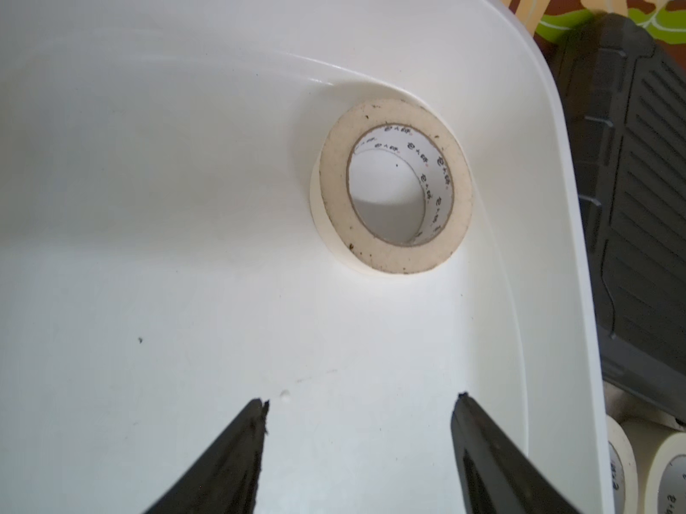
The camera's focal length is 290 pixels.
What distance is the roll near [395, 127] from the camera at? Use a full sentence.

Relative to the camera, the roll near [395, 127] sits at a depth of 20.1 centimetres.

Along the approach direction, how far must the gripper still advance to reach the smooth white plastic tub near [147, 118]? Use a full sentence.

The approach-axis offset between the TCP and the smooth white plastic tub is 12.8 centimetres.

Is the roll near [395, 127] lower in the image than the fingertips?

No.

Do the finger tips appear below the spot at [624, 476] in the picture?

No.

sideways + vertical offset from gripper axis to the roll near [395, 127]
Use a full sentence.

Centering the claw on the roll near [395, 127] means moving it 2.1 centimetres right and 7.0 centimetres up.

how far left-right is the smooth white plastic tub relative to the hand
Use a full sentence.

Measured left/right from the fingertips, the smooth white plastic tub sits 13.2 centimetres left.

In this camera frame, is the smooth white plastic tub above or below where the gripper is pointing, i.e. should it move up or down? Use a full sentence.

In image space, the end effector points at the smooth white plastic tub after moving up.

